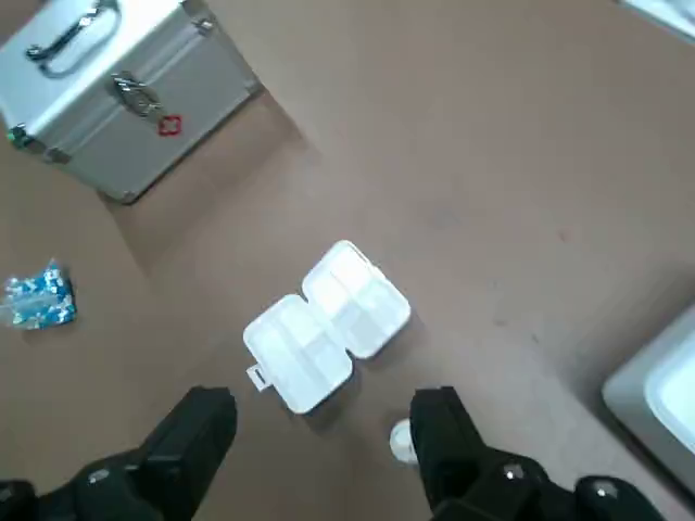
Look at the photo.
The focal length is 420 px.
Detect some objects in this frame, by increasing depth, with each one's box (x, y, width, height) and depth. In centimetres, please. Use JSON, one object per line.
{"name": "white plastic container", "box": [603, 306, 92, 187], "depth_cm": 24.8}
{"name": "white round bottle cap", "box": [390, 419, 28, 46], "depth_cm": 34.2}
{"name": "white plastic container", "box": [243, 241, 169, 174], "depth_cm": 42.8}
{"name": "silver metal object", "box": [26, 0, 92, 68], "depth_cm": 42.9}
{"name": "silver metal object", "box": [112, 72, 53, 51], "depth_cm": 45.1}
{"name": "silver metal object", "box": [193, 18, 22, 18], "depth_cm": 45.3}
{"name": "silver metal object", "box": [43, 148, 29, 17], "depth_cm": 45.3}
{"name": "blue capsule blister pack", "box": [0, 260, 76, 70], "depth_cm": 52.9}

